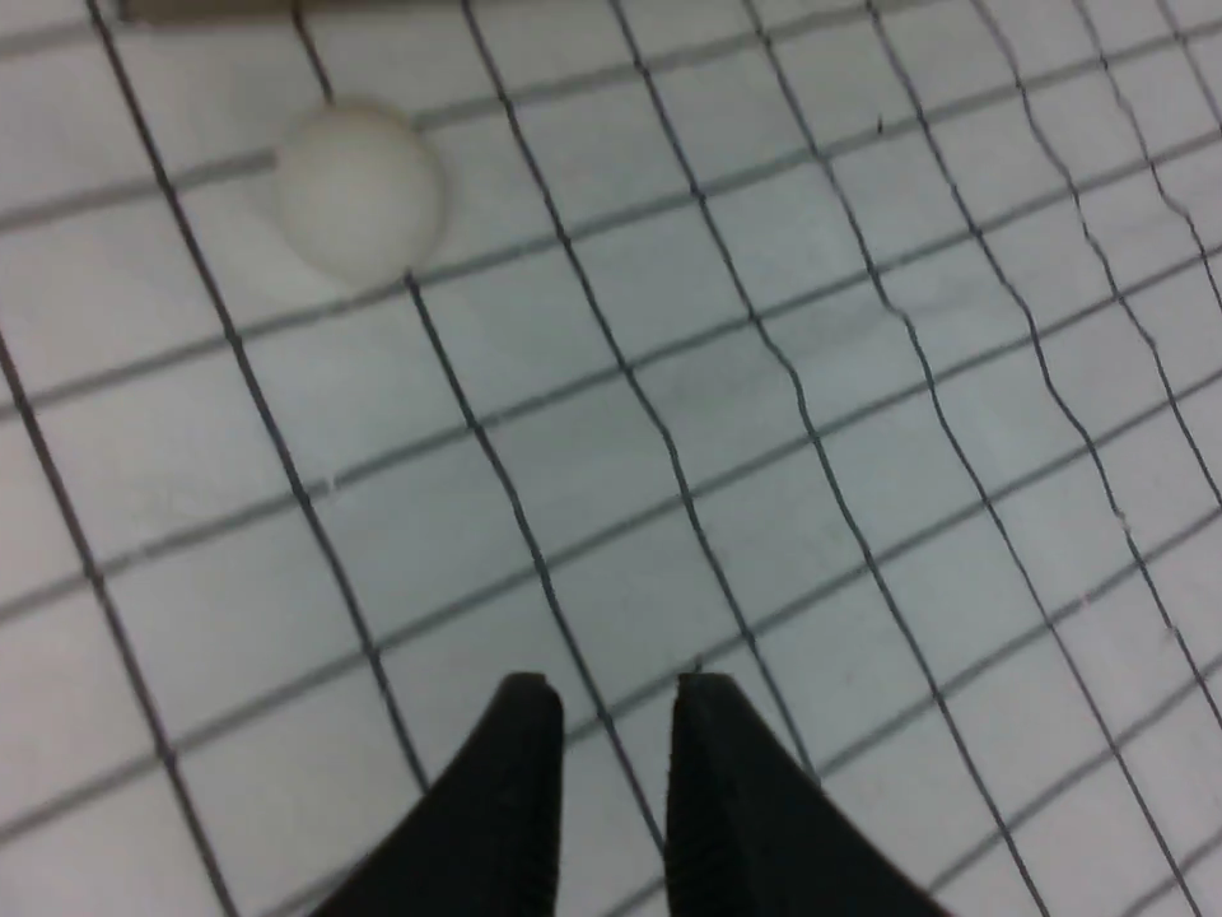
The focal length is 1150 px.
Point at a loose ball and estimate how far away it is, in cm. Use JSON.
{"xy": [358, 192], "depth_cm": 27.1}
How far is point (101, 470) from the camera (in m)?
0.261
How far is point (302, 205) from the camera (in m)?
0.275
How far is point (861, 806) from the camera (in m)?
0.315
